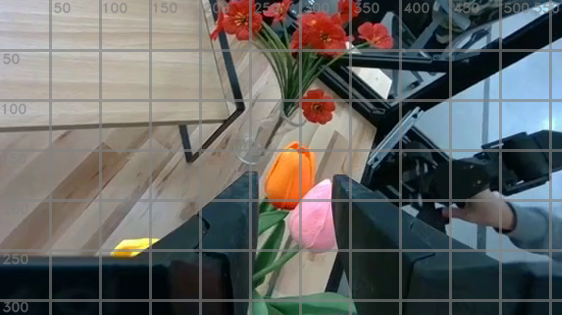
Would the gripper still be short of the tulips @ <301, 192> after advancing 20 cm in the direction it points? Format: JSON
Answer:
{"answer": false}
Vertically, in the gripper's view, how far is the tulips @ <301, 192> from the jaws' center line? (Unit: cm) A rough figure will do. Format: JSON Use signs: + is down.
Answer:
{"down_cm": 6}
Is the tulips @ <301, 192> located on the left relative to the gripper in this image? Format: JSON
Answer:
{"answer": false}
